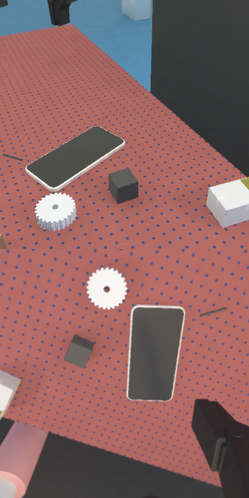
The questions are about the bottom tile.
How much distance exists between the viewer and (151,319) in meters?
0.355

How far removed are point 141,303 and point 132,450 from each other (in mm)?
278

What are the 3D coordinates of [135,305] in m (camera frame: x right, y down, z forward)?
(0.016, -0.096, 0.351)

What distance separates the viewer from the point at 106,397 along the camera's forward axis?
42.5 cm

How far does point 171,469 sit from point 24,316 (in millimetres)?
393

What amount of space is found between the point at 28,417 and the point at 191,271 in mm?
355

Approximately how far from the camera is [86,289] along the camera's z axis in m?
0.341

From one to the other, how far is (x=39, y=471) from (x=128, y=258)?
64.1 cm

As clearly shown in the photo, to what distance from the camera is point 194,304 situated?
354 mm

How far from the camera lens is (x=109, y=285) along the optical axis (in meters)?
0.324

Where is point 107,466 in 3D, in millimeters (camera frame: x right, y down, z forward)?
(-58, 311, 848)

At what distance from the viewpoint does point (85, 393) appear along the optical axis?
42.1 cm

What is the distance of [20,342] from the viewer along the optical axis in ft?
1.235

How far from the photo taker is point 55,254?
32.0 centimetres

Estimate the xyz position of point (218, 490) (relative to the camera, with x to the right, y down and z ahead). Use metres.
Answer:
(0.359, 0.448, 0.979)

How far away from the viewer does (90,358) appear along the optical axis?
39.1 centimetres
